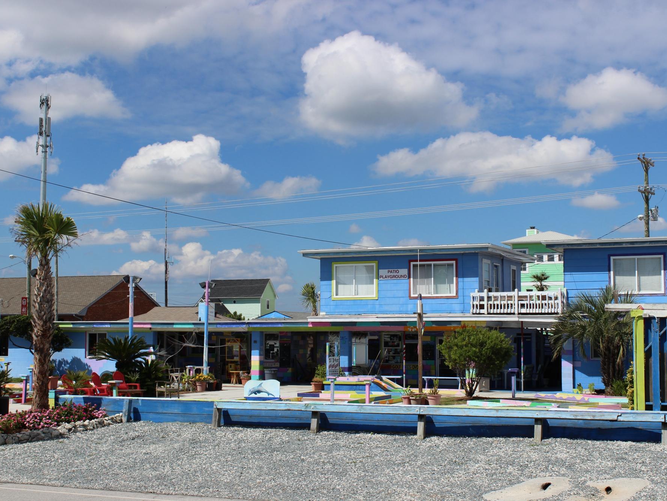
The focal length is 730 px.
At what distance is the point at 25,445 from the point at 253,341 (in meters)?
18.8

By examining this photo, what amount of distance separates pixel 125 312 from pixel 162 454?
41.2m

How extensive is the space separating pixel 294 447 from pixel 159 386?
40.8ft

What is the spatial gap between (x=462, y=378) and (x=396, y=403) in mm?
3350

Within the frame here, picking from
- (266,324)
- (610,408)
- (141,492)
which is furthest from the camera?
(266,324)

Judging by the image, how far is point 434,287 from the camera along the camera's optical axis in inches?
1142

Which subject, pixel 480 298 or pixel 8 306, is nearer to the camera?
pixel 480 298

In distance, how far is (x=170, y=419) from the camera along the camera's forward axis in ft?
50.1

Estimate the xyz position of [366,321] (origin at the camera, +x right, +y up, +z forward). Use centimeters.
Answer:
(130, -280, 2870)

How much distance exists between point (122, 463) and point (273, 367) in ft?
72.5

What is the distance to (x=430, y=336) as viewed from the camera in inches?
1206

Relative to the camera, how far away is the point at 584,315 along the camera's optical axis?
2356 centimetres

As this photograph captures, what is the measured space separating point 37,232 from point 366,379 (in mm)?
11883

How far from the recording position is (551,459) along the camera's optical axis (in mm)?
11010

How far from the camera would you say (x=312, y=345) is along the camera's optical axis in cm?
3482

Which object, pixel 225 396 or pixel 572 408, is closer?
pixel 572 408

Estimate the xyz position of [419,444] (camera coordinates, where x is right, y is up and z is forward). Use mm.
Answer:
(1479, -3312, 12471)

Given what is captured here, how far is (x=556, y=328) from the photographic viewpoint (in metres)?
24.2

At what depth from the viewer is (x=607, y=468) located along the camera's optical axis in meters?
10.4

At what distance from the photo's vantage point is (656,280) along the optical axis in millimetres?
25487

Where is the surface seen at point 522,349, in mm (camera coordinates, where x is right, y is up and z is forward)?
(6683, -3496, 25755)

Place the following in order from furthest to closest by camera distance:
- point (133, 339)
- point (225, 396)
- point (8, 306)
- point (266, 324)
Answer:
point (8, 306), point (266, 324), point (225, 396), point (133, 339)

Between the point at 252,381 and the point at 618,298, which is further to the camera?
the point at 618,298
